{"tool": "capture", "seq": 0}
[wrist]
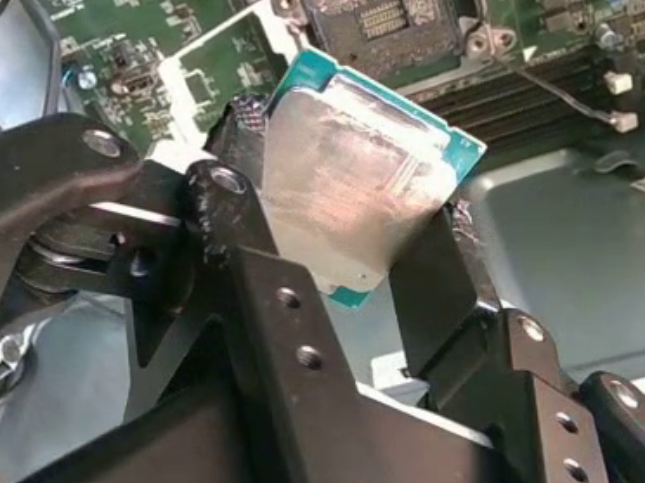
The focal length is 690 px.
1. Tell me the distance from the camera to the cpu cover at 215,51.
Approx. 302mm
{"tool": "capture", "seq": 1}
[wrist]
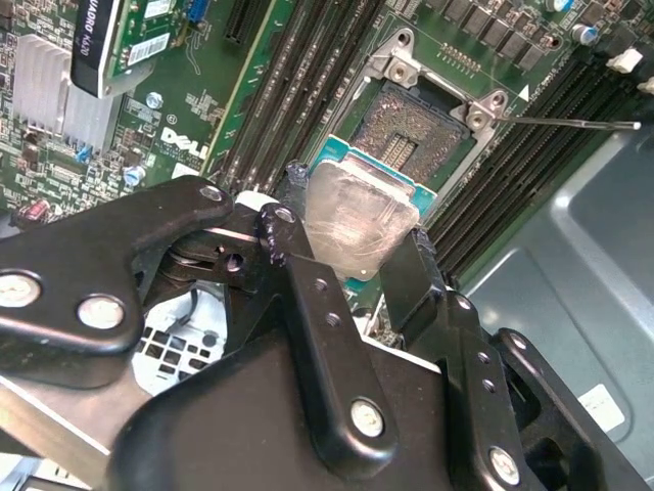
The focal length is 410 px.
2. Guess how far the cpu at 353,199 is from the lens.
Approx. 141mm
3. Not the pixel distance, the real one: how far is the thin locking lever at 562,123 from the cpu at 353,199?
Approx. 92mm
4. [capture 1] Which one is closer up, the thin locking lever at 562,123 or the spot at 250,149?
The thin locking lever at 562,123
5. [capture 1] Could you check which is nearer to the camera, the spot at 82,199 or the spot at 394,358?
The spot at 394,358
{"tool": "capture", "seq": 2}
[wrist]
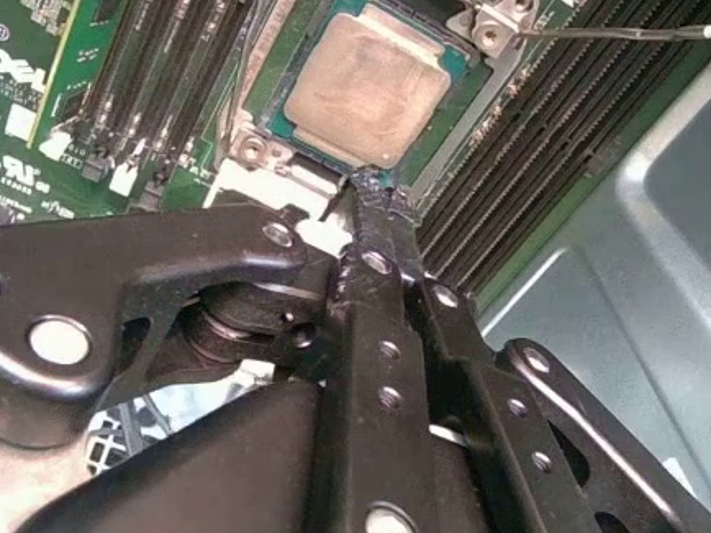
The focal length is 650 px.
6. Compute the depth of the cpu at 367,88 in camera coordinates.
Approx. 204mm
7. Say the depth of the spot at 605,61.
Approx. 209mm
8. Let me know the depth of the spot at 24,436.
Approx. 63mm
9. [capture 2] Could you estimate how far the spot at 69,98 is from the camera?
Approx. 189mm
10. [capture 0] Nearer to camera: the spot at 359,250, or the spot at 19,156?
The spot at 19,156
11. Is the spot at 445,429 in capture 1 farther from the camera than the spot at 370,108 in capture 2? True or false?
False
